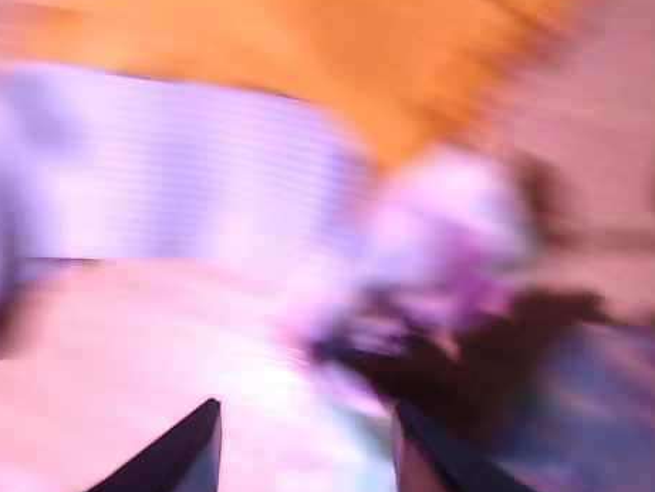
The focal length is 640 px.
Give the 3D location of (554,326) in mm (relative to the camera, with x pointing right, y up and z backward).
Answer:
(81, -29, -234)

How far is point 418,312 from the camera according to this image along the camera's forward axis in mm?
236

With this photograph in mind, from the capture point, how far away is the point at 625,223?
232 mm

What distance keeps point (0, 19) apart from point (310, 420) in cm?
23.5

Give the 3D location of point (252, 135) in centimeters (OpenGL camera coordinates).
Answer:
(-2.8, 4.1, -24.1)

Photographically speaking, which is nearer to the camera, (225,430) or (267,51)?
(267,51)

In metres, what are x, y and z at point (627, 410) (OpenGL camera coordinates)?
(0.103, -0.056, -0.224)

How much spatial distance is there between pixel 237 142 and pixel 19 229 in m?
0.099

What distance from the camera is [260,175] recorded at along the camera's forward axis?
0.243 meters

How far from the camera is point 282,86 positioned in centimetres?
23.7

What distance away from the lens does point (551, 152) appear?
0.786 feet

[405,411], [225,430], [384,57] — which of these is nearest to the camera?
[405,411]

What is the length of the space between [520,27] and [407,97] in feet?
0.139

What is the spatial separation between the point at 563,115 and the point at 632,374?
9.4cm

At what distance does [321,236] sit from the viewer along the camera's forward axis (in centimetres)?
24.2

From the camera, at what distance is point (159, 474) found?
9.4 cm

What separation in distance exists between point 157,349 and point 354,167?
0.376 feet

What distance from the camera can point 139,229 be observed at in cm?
24.1

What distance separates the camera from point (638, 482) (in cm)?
21.6

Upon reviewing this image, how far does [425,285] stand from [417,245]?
0.57 inches

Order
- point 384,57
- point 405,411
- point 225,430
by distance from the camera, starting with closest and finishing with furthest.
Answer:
point 405,411
point 384,57
point 225,430

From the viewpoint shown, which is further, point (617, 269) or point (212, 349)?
point (212, 349)

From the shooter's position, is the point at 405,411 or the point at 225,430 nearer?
the point at 405,411
